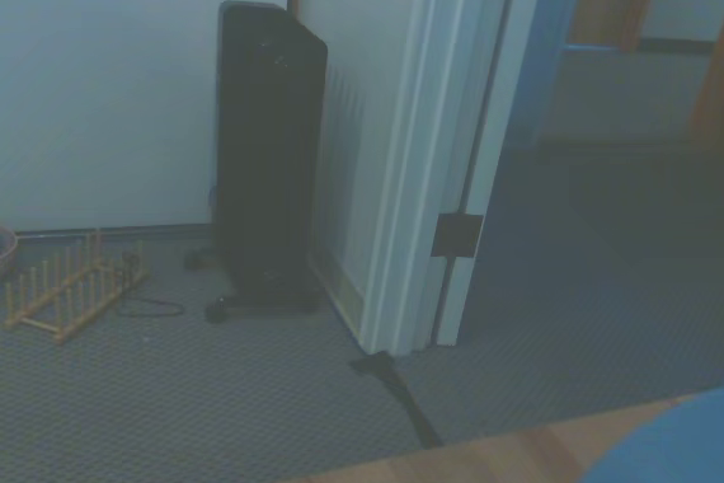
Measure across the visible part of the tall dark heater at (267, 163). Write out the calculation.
Actual size ≈ 70.5 cm
Edge pixels: (260, 306), (275, 6)
Apparent size = √((275 - 260)² + (306 - 6)²) = 300 px
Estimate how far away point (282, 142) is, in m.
1.687
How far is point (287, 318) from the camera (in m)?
1.912
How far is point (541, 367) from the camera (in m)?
1.893
